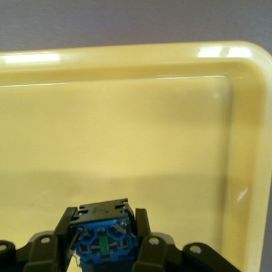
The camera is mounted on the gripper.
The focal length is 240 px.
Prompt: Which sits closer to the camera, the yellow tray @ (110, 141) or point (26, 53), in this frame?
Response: Point (26, 53) is in front.

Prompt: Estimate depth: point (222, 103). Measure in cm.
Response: Approximately 20.7 cm.

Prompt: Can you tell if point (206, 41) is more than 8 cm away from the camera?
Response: Yes.

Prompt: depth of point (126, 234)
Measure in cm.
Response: Roughly 13.3 cm.

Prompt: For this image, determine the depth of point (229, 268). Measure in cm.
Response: I'd say 9.8 cm.

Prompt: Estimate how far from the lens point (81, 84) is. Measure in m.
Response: Close to 0.197 m.

